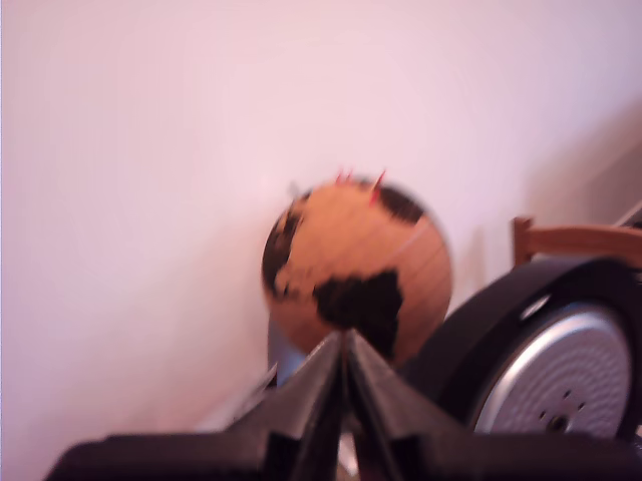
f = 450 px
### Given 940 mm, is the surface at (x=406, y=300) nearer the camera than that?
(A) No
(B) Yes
B

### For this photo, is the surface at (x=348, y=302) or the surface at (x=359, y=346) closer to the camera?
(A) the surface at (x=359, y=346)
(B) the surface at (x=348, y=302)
A

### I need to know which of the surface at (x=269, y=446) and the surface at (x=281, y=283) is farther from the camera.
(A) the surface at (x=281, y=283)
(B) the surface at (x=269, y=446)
A

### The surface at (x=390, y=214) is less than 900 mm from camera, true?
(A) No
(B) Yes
B

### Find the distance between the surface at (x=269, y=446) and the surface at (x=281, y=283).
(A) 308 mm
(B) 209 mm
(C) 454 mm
C

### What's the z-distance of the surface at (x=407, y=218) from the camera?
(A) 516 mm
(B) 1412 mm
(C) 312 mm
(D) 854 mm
A

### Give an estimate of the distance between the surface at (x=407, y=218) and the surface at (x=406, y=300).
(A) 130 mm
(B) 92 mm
B

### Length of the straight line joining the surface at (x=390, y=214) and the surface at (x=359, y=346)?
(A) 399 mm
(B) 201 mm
A

